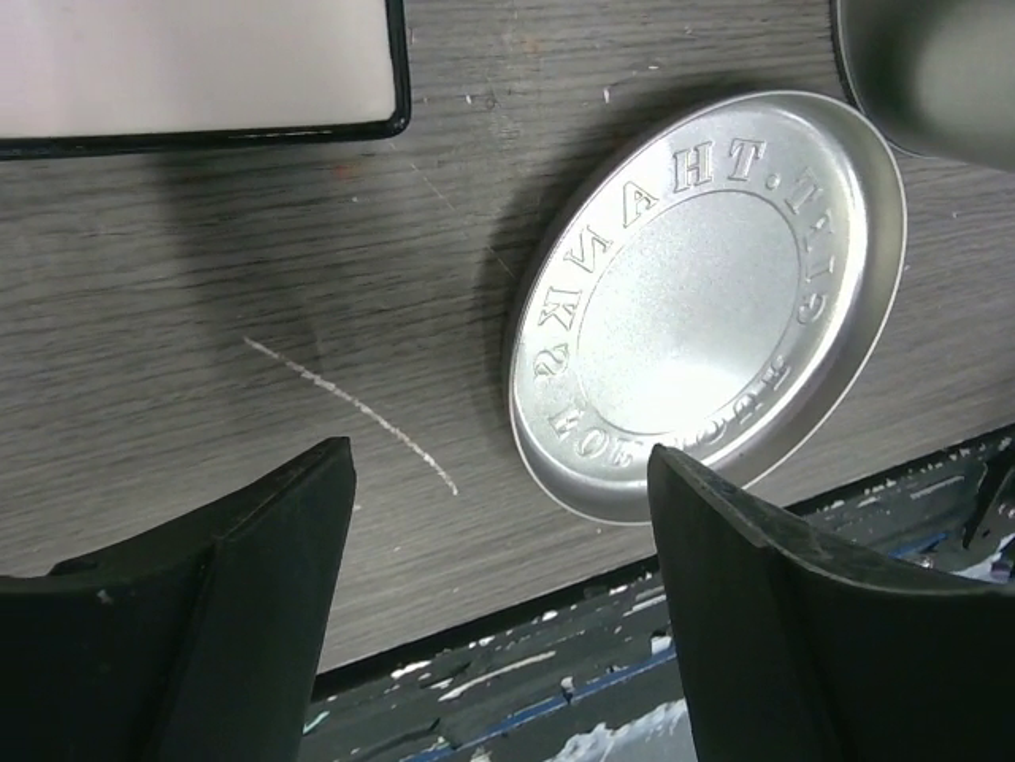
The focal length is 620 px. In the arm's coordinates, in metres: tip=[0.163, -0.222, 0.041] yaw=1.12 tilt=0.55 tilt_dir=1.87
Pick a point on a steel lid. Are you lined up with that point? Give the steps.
Steel lid: at (703, 310)
Spot straight below the gripper: (456, 396)
Offset right in the picture ≈ 0.081 m
Offset up in the picture ≈ 0.015 m
Picture right, in the arm's axes = (cos(yaw), sin(yaw)) = (cos(1.12), sin(1.12)) = (0.436, 0.900)
Picture up, in the arm's axes = (-sin(yaw), cos(yaw)) = (-0.900, 0.436)
Move = offset right × picture right + offset up × picture up = 0.081 × (0.436, 0.900) + 0.015 × (-0.900, 0.436) = (0.022, 0.079) m
Goal = tip + move = (0.163, -0.222) + (0.022, 0.079) = (0.185, -0.143) m
Length of the move = √(0.022² + 0.079²) = 0.082 m
Lined up (within 0.02 m)? 0.082 ≥ 0.02, so no
